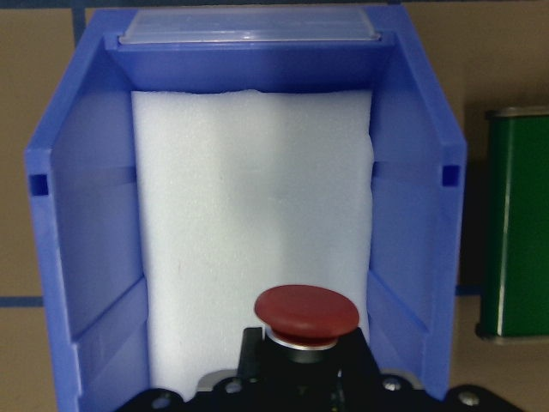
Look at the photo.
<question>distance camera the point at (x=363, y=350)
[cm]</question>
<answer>Approx. 12.5 centimetres.</answer>
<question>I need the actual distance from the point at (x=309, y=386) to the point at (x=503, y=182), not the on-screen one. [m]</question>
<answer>Approx. 0.211 metres.</answer>
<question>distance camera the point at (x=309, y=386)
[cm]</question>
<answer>Approx. 11.5 centimetres.</answer>
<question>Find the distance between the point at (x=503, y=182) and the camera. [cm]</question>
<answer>Approx. 25.9 centimetres.</answer>
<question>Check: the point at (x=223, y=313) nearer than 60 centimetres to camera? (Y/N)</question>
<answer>Y.</answer>
